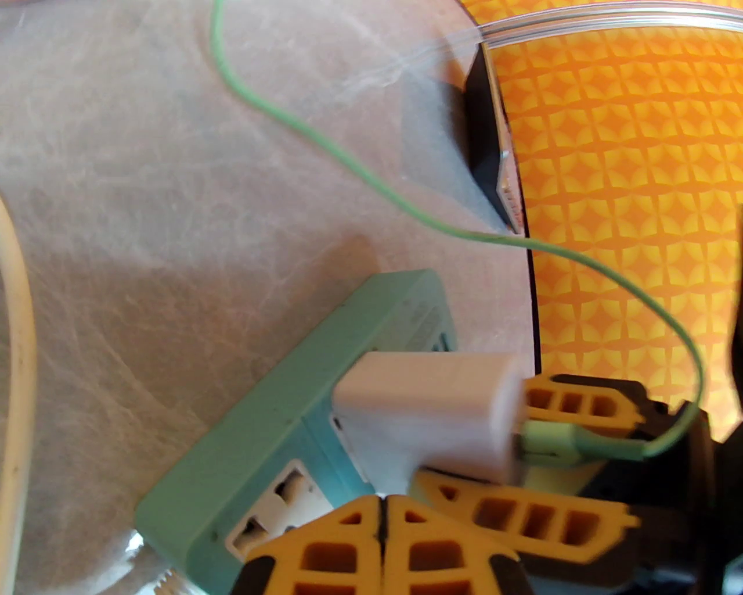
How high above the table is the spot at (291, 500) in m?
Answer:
0.030 meters.
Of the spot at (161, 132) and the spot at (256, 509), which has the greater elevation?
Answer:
The spot at (256, 509).
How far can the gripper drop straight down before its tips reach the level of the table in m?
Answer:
0.047 meters.
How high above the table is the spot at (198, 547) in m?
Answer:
0.029 meters.
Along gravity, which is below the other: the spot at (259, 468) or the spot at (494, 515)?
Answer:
The spot at (259, 468).
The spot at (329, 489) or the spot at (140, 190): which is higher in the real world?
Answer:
The spot at (329, 489).
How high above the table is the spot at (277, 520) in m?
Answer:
0.030 meters.
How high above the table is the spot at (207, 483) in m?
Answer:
0.018 meters.
